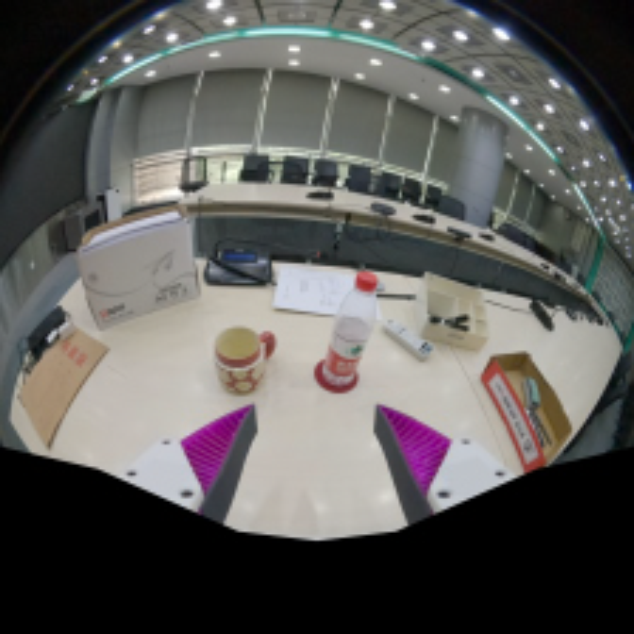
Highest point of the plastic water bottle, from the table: 9 inches
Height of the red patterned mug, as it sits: 4 inches
